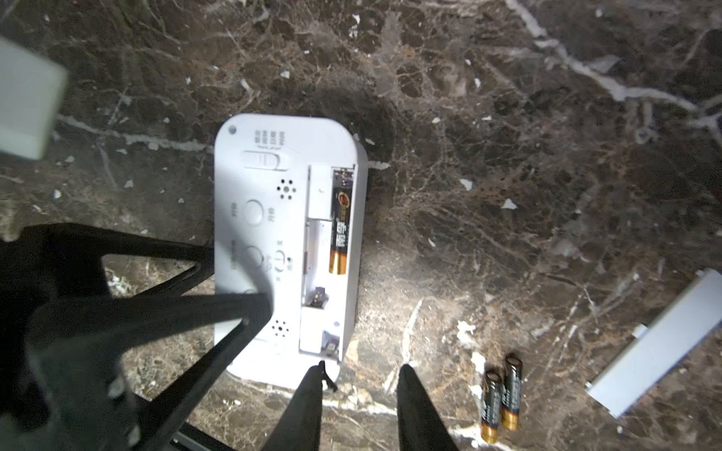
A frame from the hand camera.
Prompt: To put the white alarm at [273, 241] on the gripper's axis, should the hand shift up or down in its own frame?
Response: Up.

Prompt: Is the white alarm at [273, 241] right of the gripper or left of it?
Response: Left.

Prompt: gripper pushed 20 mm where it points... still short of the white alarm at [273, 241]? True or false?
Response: True.

